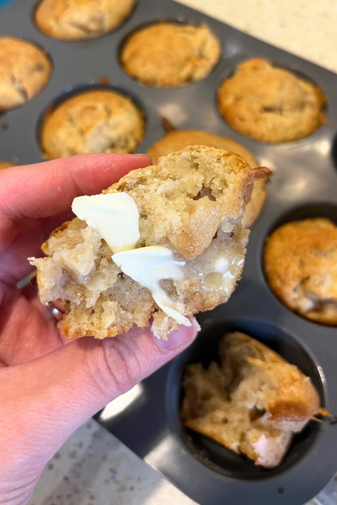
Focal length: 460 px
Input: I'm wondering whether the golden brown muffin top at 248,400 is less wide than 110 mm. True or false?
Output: true
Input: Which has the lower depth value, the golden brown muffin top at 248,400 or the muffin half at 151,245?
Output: the muffin half
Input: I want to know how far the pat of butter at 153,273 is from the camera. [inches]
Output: 5.6 in
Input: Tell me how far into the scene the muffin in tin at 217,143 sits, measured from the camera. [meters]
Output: 0.229 m
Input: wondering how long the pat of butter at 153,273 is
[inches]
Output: 1.1 in
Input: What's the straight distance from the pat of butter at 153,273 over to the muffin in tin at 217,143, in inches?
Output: 4.3 in
